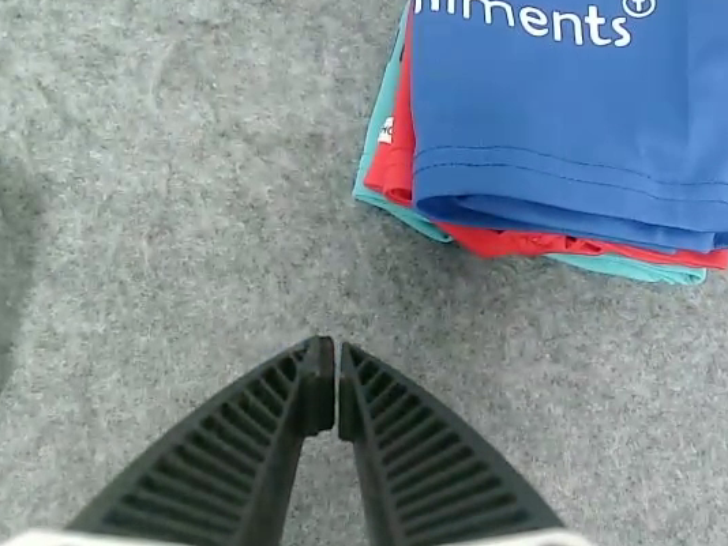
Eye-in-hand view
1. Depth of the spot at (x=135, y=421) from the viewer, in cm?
It's about 22.5 cm away.
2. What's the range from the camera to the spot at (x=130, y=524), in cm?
Maybe 8.2 cm.
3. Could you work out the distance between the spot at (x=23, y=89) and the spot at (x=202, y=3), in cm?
8.1 cm
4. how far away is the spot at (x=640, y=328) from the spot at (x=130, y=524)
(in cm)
Around 23.1 cm.
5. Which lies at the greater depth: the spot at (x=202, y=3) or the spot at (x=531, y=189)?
That would be the spot at (x=202, y=3).
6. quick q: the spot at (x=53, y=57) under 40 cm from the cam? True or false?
True.
